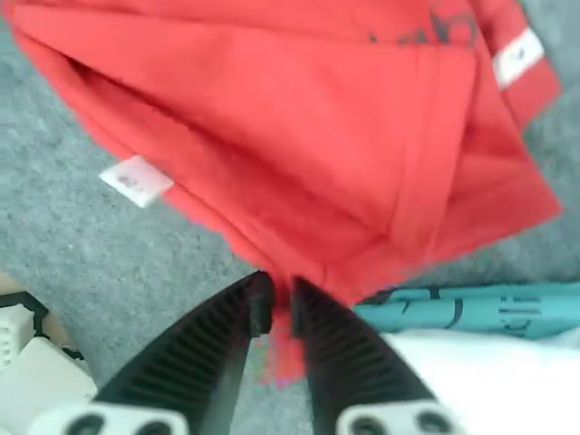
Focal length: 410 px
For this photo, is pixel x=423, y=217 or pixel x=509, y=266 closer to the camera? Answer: pixel x=423, y=217
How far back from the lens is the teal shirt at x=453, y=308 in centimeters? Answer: 20.4 cm
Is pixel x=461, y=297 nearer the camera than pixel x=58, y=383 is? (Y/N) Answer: Y
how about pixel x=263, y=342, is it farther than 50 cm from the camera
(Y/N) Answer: N
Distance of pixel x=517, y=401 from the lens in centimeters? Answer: 20.1 cm
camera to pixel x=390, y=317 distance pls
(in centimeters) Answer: 20.7 cm
